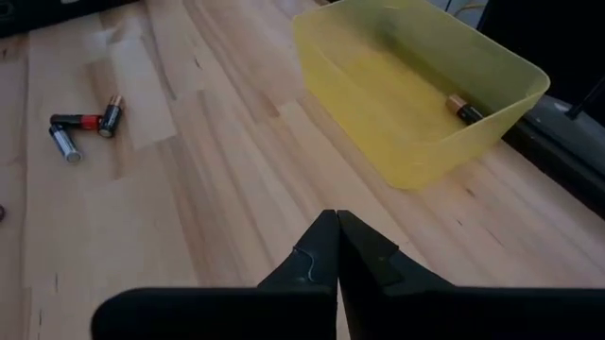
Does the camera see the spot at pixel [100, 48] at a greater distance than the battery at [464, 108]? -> Yes.
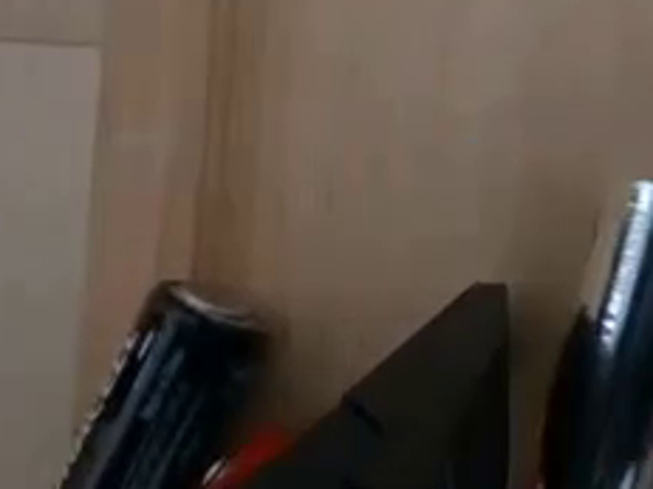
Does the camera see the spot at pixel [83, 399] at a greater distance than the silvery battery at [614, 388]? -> Yes.
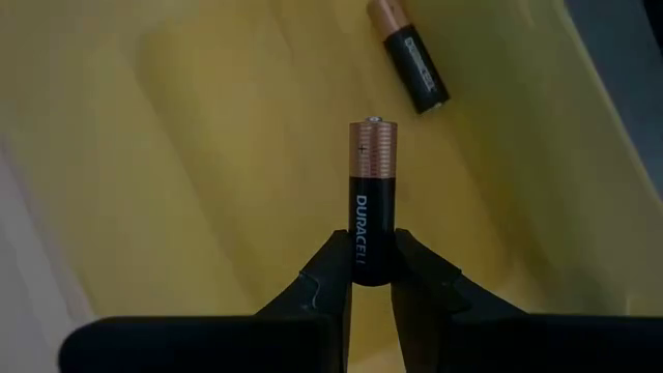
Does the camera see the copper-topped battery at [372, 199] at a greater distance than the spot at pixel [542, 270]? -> No.
